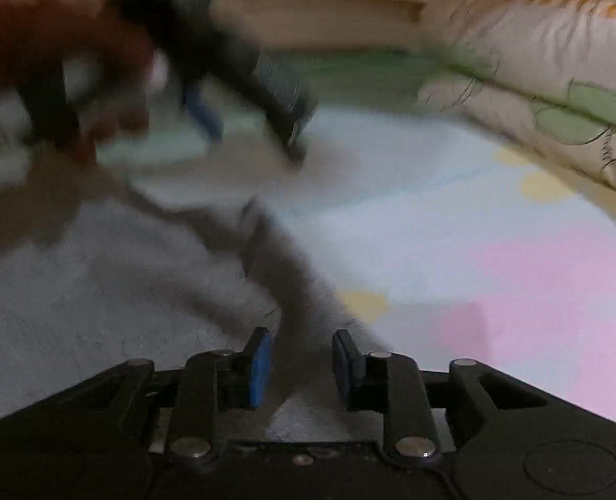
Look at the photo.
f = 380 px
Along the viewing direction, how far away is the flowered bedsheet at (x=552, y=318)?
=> around 18.9 cm
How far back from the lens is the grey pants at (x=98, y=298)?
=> around 16.9 cm
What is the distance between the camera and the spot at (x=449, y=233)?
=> around 25.6 cm
